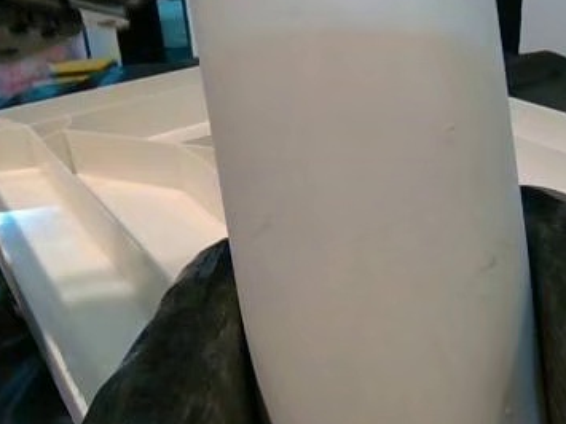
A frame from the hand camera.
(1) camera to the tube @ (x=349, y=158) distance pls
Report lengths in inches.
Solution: Approximately 2.5 in.
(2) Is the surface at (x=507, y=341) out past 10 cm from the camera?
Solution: No.
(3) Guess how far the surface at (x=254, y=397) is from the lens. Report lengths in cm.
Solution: Approximately 7.4 cm.
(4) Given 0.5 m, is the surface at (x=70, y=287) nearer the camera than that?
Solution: Yes.
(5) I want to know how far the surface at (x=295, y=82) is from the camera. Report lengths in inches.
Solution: Approximately 2.6 in.
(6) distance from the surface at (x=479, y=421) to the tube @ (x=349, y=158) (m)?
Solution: Approximately 0.031 m.
